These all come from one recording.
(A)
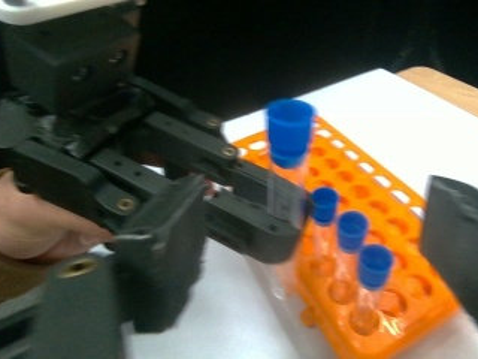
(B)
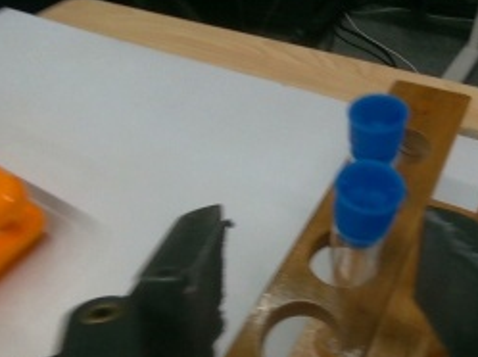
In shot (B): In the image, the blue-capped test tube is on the right.
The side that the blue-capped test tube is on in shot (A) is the right.
